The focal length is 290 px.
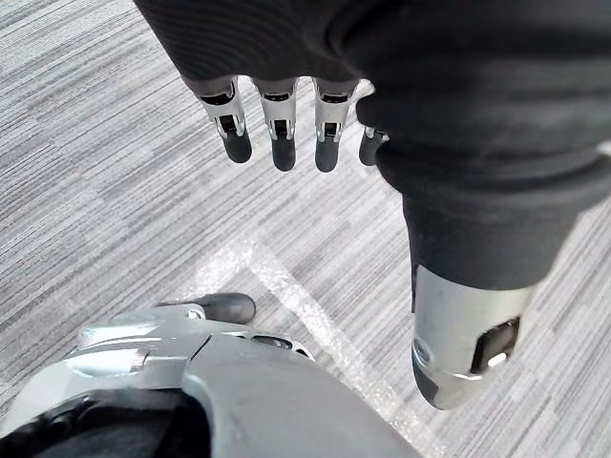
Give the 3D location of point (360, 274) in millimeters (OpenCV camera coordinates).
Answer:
(100, 79, 619)

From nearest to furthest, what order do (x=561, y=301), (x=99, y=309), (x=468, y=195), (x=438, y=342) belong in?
(x=468, y=195) < (x=438, y=342) < (x=99, y=309) < (x=561, y=301)

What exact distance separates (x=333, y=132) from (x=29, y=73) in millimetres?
741

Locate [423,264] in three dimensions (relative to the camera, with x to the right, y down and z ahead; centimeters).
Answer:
(3.1, 0.8, 8.1)

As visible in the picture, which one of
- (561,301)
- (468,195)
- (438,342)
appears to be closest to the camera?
(468,195)

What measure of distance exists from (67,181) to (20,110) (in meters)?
0.173

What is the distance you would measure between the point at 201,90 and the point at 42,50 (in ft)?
2.470

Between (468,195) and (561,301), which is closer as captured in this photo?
(468,195)

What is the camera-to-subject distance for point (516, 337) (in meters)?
0.081

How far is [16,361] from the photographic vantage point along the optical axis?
46.8 cm

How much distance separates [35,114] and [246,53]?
0.711 meters

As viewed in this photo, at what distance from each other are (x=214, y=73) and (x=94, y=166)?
0.599 meters

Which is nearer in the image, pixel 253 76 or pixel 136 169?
pixel 253 76

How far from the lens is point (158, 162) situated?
1.863ft

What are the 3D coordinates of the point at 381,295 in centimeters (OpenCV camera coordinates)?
(14.5, 12.4, 61.9)

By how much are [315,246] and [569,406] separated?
704mm

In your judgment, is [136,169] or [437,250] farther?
[136,169]

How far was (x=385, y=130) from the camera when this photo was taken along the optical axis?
6.6cm

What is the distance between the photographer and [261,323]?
556 mm

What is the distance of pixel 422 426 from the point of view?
0.582 metres

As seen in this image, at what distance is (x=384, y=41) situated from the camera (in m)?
0.054

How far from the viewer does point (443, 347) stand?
0.086 meters

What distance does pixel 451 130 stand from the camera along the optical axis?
55 mm
